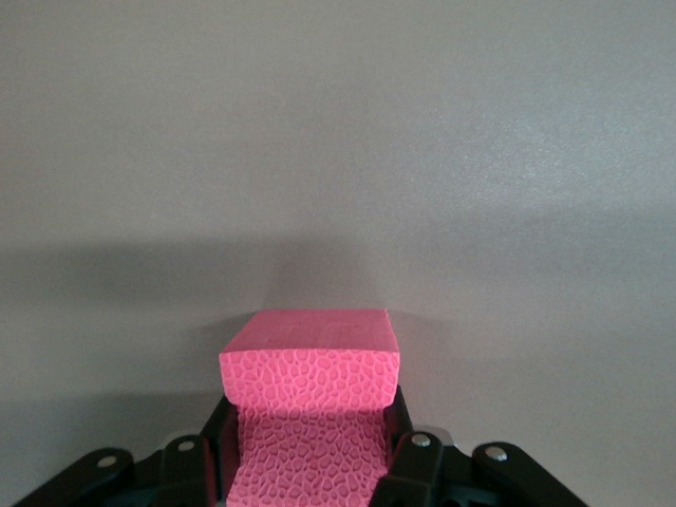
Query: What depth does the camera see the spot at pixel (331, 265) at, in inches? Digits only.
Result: 7.6
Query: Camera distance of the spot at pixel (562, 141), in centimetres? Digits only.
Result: 18.3
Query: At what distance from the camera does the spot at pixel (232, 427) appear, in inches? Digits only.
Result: 5.3
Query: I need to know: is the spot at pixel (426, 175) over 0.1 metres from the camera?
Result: yes
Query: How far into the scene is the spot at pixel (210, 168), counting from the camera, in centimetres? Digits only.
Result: 19.1
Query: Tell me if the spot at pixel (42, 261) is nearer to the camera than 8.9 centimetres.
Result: no
